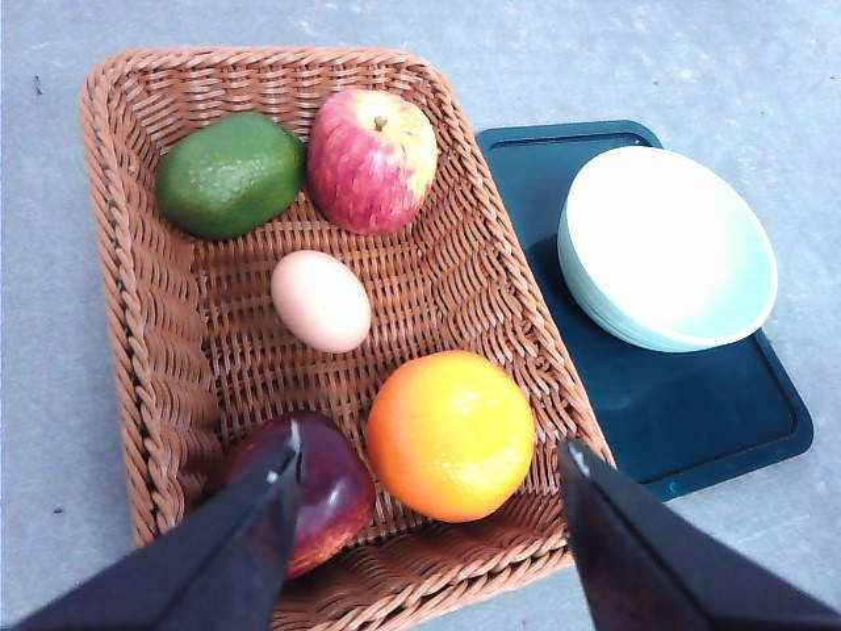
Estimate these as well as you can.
<question>the egg located at <319, 299> broader than 10 centimeters</question>
<answer>no</answer>
<question>The green bumpy fruit located at <231, 176>, length end to end? Answer in cm. Digits only.</question>
<answer>8.1</answer>
<question>Let me know the depth of the green bumpy fruit located at <231, 176>. Answer in cm. Digits only.</question>
<answer>29.5</answer>
<question>Which is closer to where the photo was taken from, the basket located at <208, 364> or the orange located at <451, 421>?</question>
<answer>orange</answer>
<question>Planning a pinch grasp on the red apple located at <372, 154>: how wide is it? Answer in cm. Digits only.</question>
<answer>6.9</answer>
